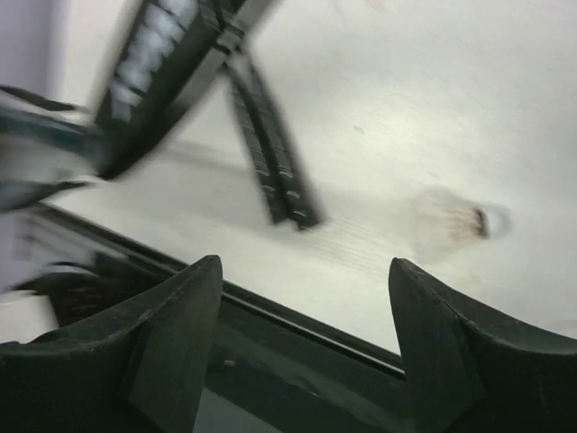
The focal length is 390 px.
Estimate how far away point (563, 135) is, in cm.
33.9
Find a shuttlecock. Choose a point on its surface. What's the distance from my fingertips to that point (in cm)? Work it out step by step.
Where the fingertips would meet: pixel (303, 263), depth ≈ 14.9 cm
Shuttlecock: pixel (456, 221), depth ≈ 38.2 cm
Ahead = object depth − fingertip depth = 38.2 − 14.9 = 23.3 cm
Right of the fingertips ≈ 14.5 cm
Down from the fingertips ≈ -1.3 cm
Distance = √(ahead² + right² + down²) = √(23.3² + 14.5² + (-1.3)²) = 27.5 cm
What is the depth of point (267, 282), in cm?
48.5
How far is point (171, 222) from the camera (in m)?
0.549
